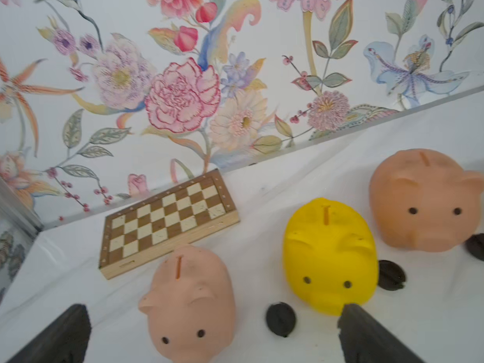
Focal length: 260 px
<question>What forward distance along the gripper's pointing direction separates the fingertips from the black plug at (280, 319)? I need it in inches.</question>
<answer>The black plug at (280, 319): 5.4 in.</answer>
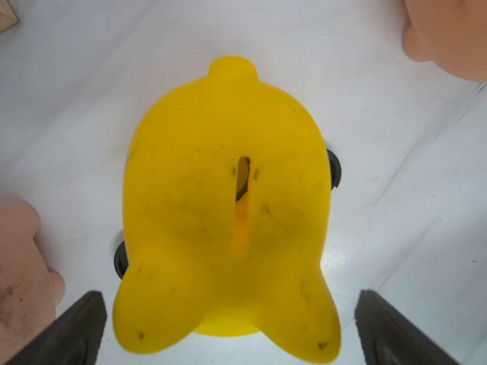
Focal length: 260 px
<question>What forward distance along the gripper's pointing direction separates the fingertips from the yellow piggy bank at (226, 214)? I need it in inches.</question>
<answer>The yellow piggy bank at (226, 214): 0.3 in.</answer>
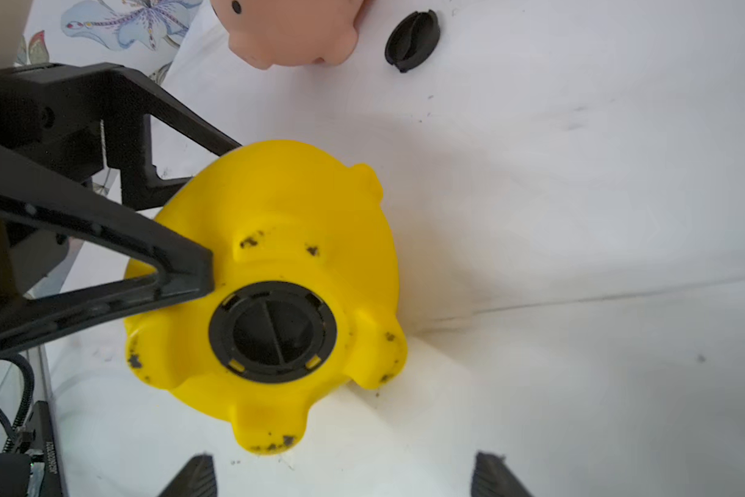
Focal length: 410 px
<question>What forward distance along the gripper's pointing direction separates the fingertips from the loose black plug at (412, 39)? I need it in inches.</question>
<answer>The loose black plug at (412, 39): 8.0 in.</answer>
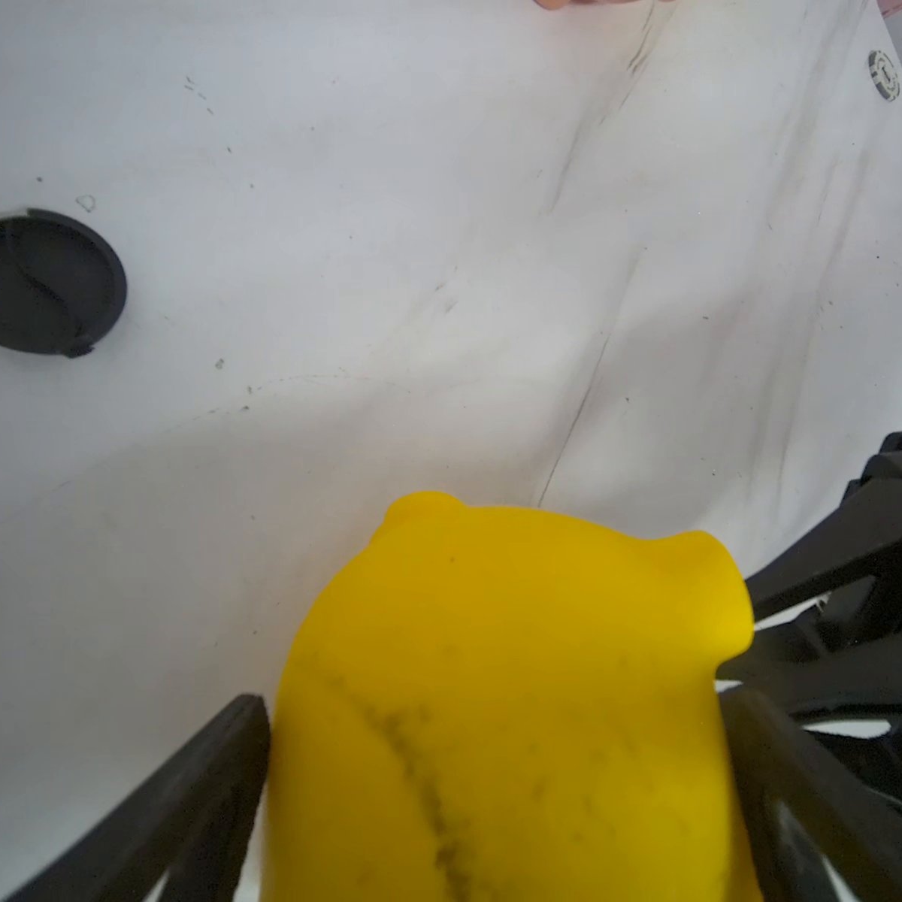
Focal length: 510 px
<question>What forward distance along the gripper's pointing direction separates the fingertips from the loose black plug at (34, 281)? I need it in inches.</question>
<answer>The loose black plug at (34, 281): 2.7 in.</answer>
